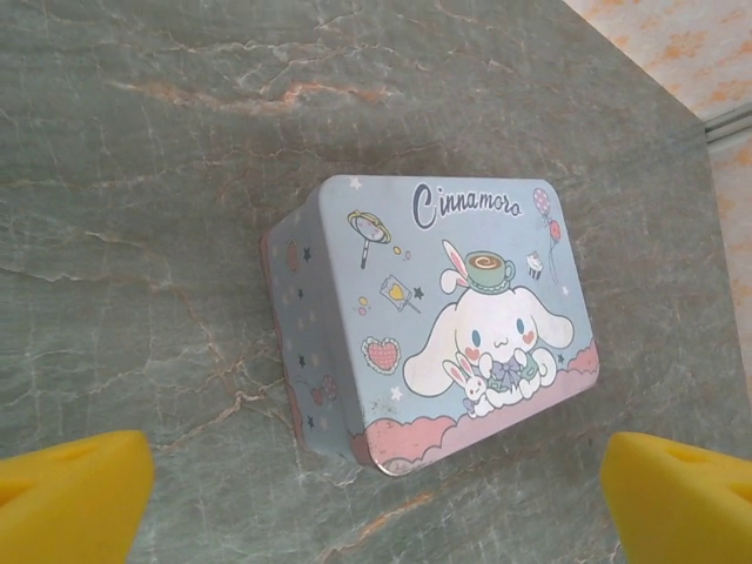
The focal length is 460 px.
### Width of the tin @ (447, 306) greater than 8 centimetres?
yes

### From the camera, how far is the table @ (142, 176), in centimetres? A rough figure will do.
It's about 23 centimetres away.

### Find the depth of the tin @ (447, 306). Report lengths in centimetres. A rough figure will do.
The depth is 22 centimetres.

